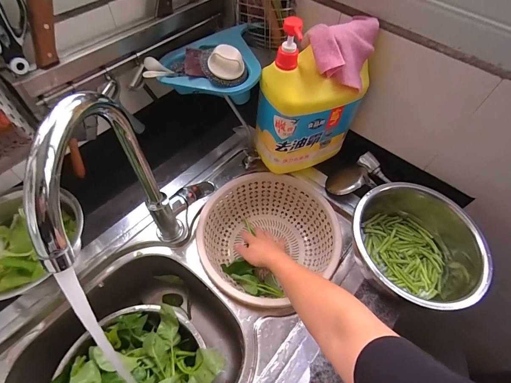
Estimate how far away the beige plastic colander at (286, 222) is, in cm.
64.4
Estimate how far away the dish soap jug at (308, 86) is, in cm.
57.9
